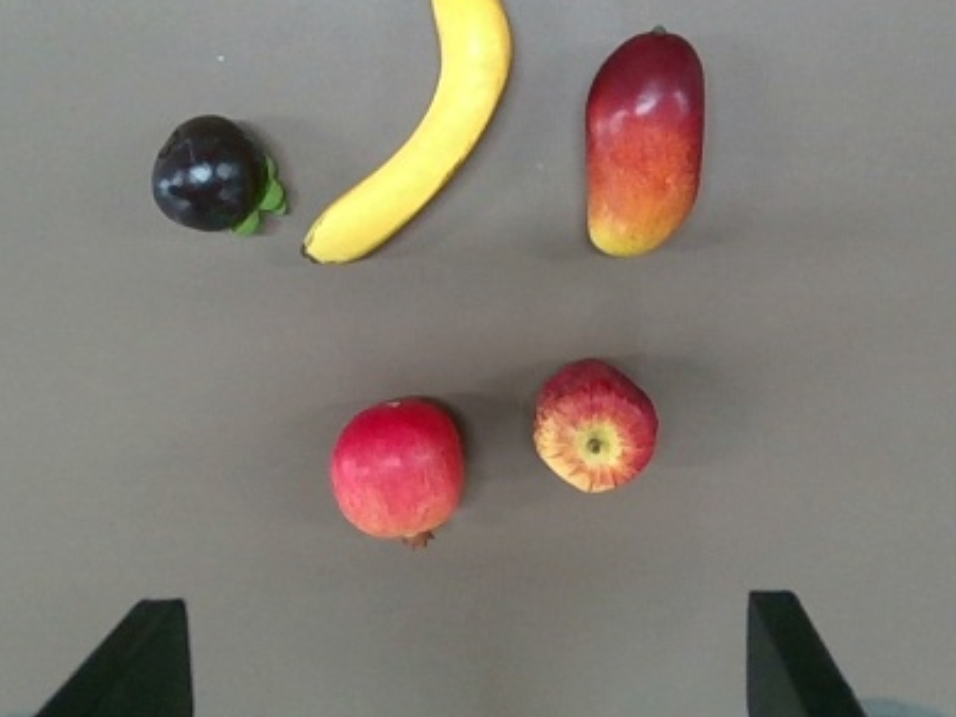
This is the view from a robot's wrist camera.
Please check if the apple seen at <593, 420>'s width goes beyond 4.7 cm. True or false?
true

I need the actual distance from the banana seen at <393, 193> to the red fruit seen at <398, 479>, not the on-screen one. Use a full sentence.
A straight line from the banana seen at <393, 193> to the red fruit seen at <398, 479> would be 15.7 cm long.

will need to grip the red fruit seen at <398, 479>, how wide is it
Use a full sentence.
The true width of the red fruit seen at <398, 479> is 7.4 cm.

